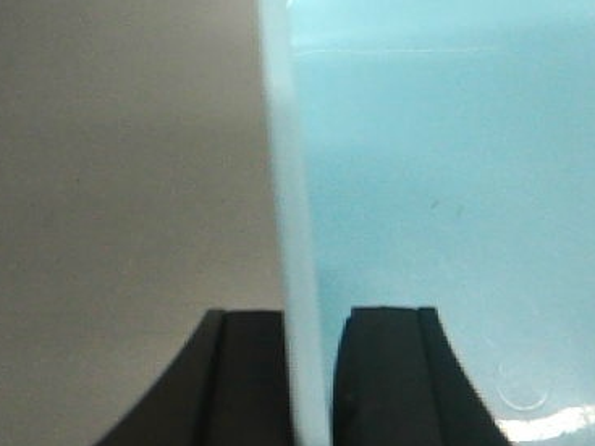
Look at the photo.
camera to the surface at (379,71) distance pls 21.0 cm
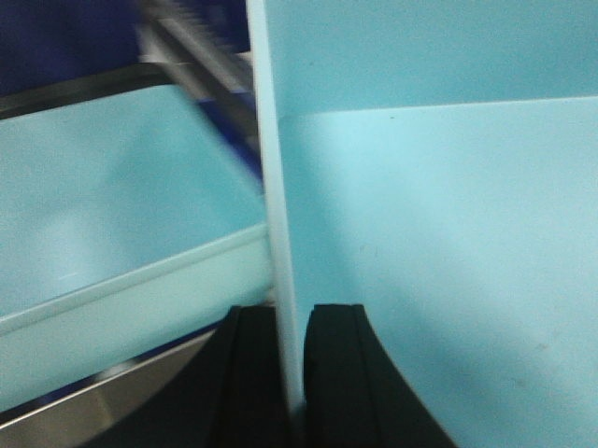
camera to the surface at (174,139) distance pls 49.0 cm
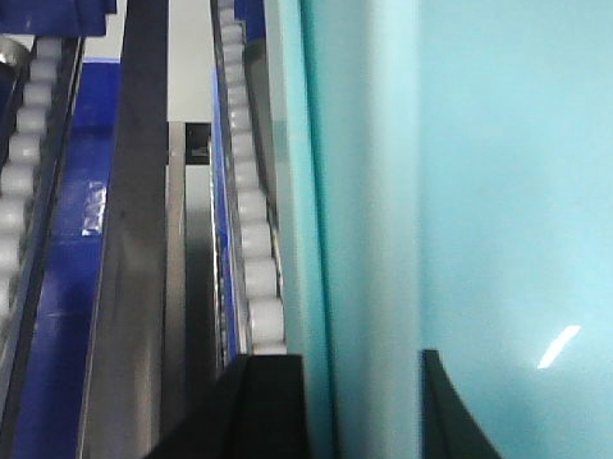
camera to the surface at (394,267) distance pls 8.4 cm
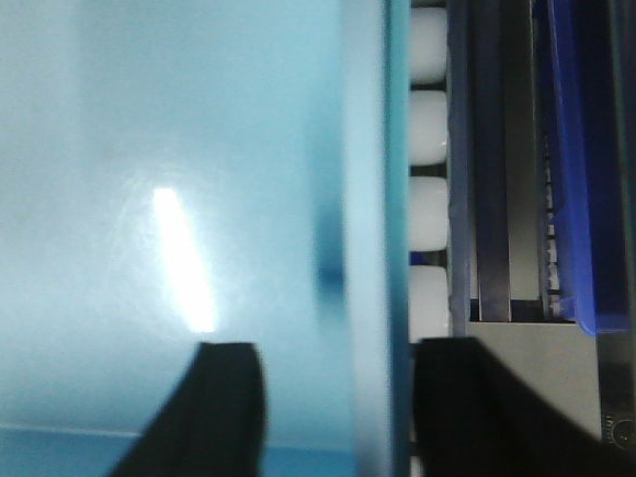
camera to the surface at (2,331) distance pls 21.2 cm
